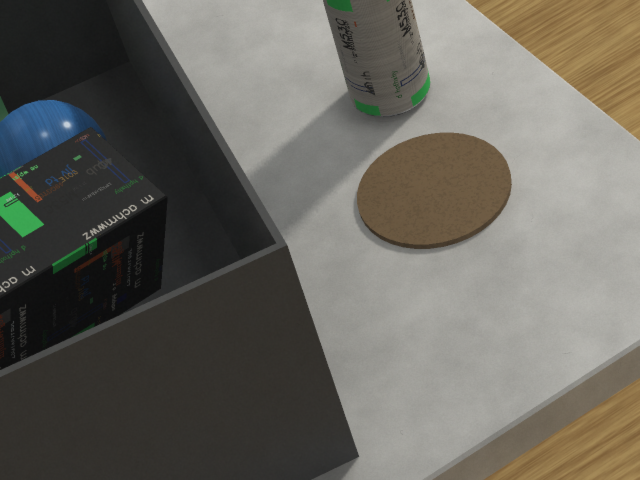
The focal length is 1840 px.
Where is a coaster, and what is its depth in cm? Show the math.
Pixel: (434, 190)
Edge pixels: (359, 211), (509, 170)
Apparent span = √((509 − 359)² + (211 − 170)²) = 156 px
Physical span ≈ 9.5 cm
Distance = focal length × physical span / apparent span = 1840 × 9.5 / 156 = 112.1 cm
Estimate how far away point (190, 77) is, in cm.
125.1
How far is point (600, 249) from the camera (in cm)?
106.3
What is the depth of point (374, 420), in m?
1.013
